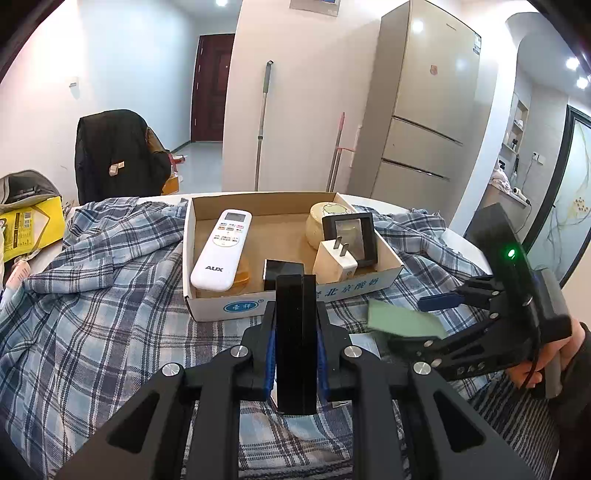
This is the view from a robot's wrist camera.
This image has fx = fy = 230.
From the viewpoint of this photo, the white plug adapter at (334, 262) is two hundred twenty-six millimetres away.
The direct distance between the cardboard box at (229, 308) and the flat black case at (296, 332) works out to one hundred eleven millimetres.
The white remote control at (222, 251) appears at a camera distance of two hundred twenty-two millimetres.
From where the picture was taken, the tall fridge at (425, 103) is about eight hundred sixty-one millimetres away.
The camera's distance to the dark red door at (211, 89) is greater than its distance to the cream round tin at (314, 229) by two thousand seven hundred forty-eight millimetres.
